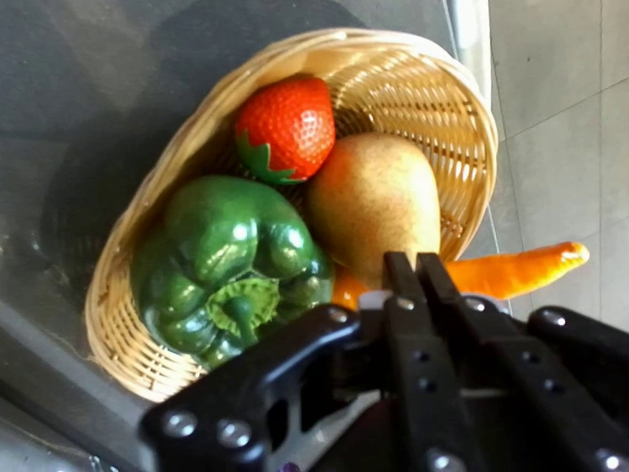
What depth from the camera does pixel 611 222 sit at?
70.54 inches

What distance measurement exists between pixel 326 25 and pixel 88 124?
0.391 ft

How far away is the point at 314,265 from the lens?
0.661 ft

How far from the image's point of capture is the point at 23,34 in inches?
7.81

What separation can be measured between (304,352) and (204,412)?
0.085ft

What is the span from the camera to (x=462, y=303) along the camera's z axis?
0.13 metres

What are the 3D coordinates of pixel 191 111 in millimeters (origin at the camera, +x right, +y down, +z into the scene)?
(-59, -60, 233)

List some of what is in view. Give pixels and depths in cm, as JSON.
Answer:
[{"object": "strawberry", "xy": [295, 124], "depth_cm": 19.0}]

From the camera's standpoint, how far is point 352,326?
117 millimetres

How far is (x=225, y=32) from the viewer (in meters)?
0.21

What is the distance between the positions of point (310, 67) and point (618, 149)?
1.71 m

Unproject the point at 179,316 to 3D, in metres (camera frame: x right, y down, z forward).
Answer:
(-0.050, 0.030, 0.182)

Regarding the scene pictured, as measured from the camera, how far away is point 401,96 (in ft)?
0.71

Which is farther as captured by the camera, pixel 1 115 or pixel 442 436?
pixel 1 115

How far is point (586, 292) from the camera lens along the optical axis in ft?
6.73

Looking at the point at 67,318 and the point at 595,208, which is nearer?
the point at 67,318

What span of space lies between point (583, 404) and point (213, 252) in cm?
12.7
